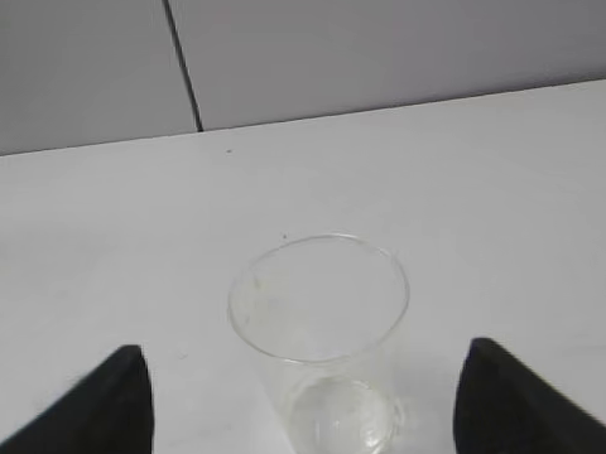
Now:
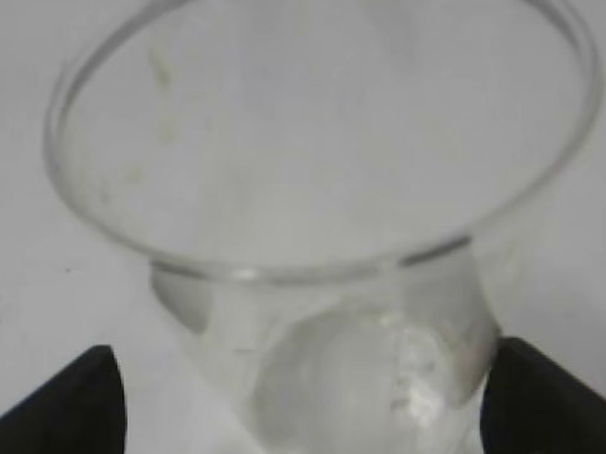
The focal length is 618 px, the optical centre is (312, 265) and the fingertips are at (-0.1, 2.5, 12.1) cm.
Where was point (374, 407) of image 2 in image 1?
[347, 423]
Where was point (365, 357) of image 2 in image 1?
[340, 402]
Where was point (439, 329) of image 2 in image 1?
[374, 386]
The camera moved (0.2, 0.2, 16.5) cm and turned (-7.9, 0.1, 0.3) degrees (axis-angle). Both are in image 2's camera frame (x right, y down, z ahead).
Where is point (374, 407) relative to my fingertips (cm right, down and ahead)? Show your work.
Match in image 1: (347, 423)
Lens distortion: small
Corrected for the turn = (347, 423) rotated by (7.9, -0.1, -0.3) degrees = (346, 335)
Shift in y = 335 - 407 = -72 px
Pixels from centre = 335 - 265 = 70 px
Depth = (focal length * move down - pixels from centre * move ahead) / shift = (618 * 0.2 - 70 * 16.5) / (-72) = (123.6 - 1155) / (-72) = -1031.4 / (-72) = 14.3 cm
Right of the camera = (x - centre x) * depth / focal length = (374 - 312) * 14.3 / 618 = 1.4 cm
Down from the camera = (y - centre y) * depth / focal length = (407 - 265) * 14.3 / 618 = 3.3 cm
Offset = (right, down, depth) - fingertips = (1.4, 3.3, 14.3) - (-0.1, 2.5, 12.1) = (1.5, 0.8, 2.2) cm
Between the fingers? no
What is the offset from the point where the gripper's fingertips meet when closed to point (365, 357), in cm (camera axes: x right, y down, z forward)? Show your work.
Match in image 1: (340, 402)
Lens distortion: small
Corrected for the turn = (340, 402) rotated by (7.9, -0.1, -0.3) degrees = (339, 315)
Shift in y = 315 - 357 = -42 px
Pixels from centre = 315 - 265 = 50 px
Depth = (focal length * move down - pixels from centre * move ahead) / shift = (618 * 0.2 - 50 * 16.5) / (-42) = (123.6 - 825) / (-42) = -701.4 / (-42) = 16.7 cm
Right of the camera = (x - centre x) * depth / focal length = (365 - 312) * 16.7 / 618 = 1.4 cm
Down from the camera = (y - centre y) * depth / focal length = (357 - 265) * 16.7 / 618 = 2.5 cm
Offset = (right, down, depth) - fingertips = (1.4, 2.5, 16.7) - (-0.1, 2.5, 12.1) = (1.5, 0.0, 4.6) cm
Between the fingers? no
